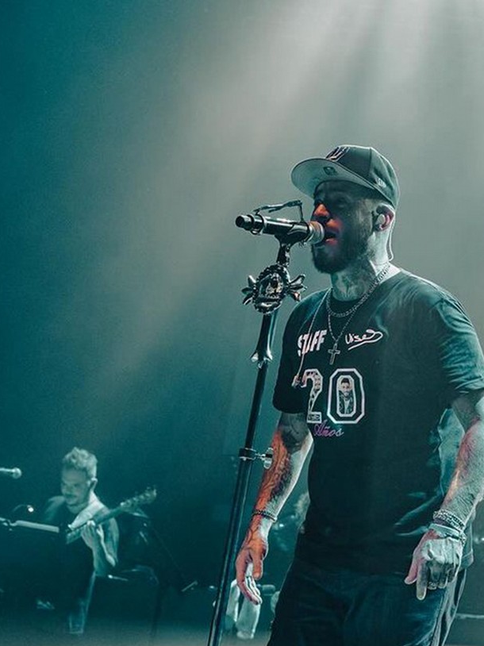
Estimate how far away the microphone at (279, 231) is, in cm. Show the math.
Edges: (235, 223), (323, 236)
True size across the line of sight ≈ 24.5 cm
Size in the image = √((323 − 235)² + (236 − 223)²) = 89 px
Focal length ≈ 860 px
Distance = focal length × true size / size in the image = 860 × 24.5 / 89 = 236.7 cm
